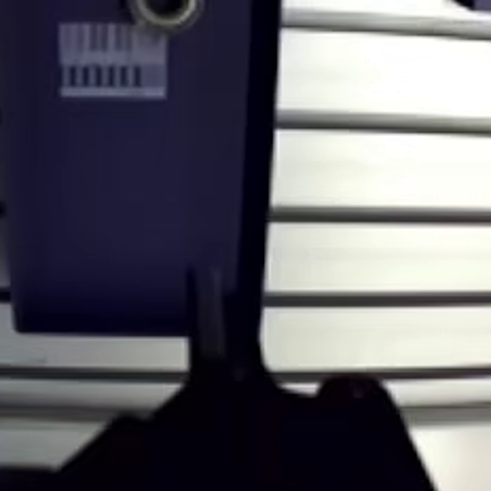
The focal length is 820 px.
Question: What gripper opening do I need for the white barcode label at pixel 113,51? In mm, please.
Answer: That'd be about 35 millimeters.

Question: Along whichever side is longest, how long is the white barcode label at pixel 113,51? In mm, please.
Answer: It measures roughly 50 millimeters.

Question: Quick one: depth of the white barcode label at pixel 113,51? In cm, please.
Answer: It's about 37.6 centimeters away.

